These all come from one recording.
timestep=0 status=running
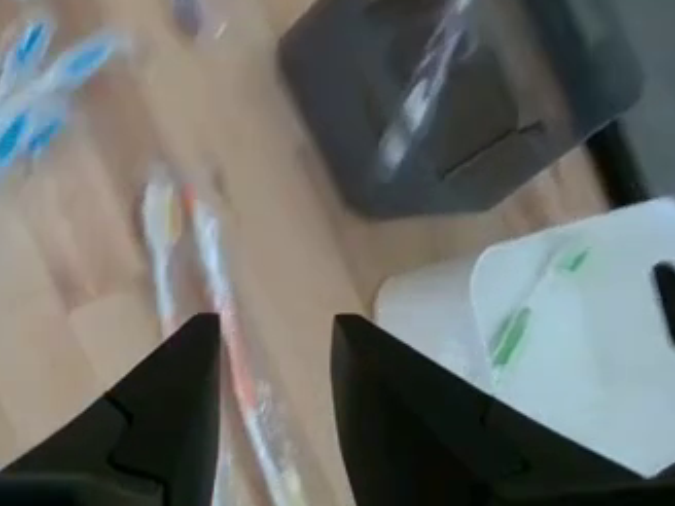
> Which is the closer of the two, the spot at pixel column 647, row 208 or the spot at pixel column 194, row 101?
The spot at pixel column 194, row 101
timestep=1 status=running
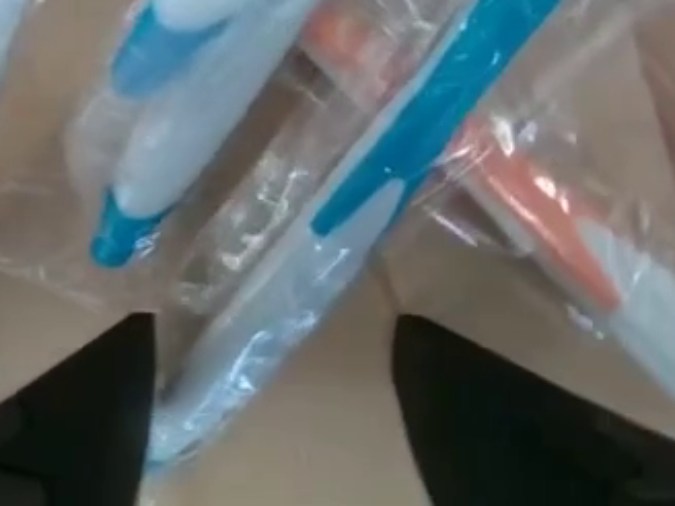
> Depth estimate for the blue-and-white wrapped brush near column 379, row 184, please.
Roughly 0.087 m
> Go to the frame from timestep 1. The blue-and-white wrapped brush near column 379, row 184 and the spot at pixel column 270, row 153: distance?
Roughly 0.016 m
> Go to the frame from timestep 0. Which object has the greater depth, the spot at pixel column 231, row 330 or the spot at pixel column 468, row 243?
The spot at pixel column 468, row 243
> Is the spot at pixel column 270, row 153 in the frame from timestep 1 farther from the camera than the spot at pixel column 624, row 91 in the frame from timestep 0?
No
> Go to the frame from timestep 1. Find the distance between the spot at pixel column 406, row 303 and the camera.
Roughly 0.101 m
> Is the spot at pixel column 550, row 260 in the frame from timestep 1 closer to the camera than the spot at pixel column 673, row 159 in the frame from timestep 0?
Yes
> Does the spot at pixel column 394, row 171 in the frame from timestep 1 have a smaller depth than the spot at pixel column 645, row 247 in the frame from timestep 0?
Yes
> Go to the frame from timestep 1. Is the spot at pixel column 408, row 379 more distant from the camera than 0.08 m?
Yes
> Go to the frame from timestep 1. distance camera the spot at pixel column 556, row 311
Roughly 0.102 m
